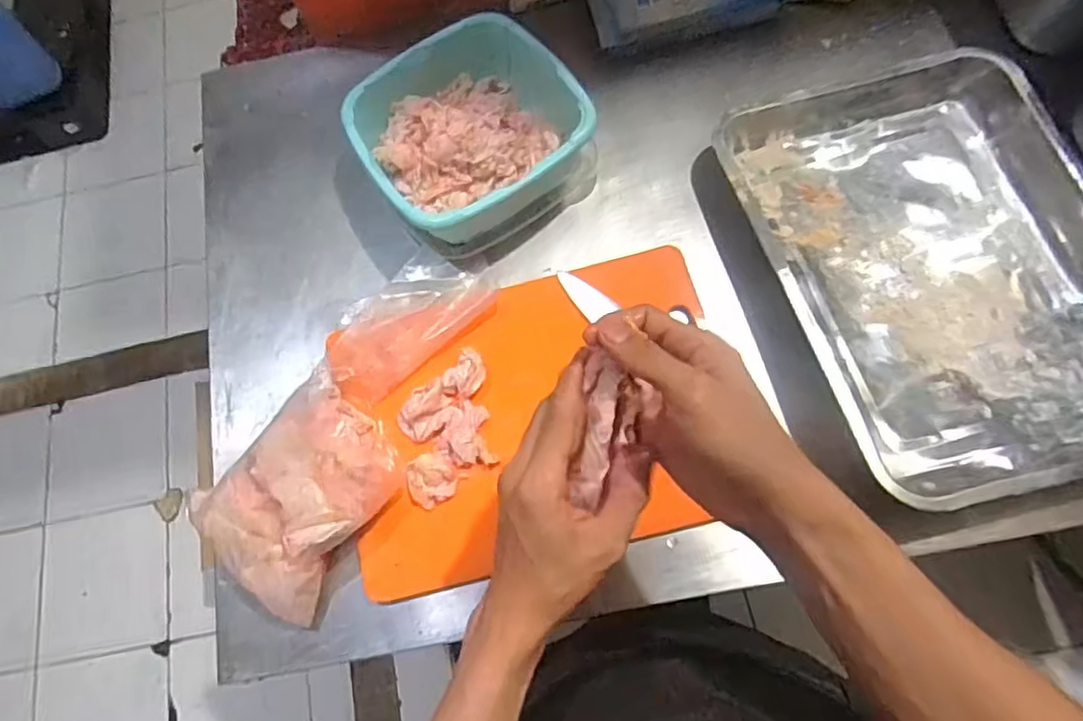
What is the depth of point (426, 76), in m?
0.573
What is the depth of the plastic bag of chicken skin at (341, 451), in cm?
56.2
